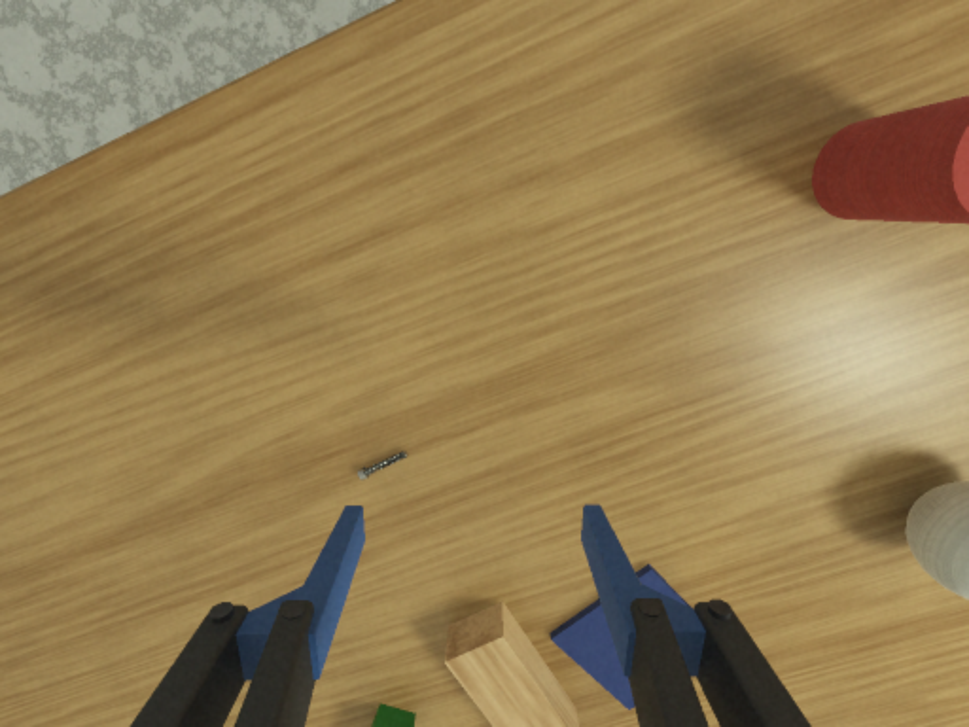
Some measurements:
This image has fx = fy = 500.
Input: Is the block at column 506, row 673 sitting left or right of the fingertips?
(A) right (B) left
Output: A
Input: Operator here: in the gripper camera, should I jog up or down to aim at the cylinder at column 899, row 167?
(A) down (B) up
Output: B
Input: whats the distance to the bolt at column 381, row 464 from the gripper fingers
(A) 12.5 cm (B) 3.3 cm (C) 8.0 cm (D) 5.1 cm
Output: A
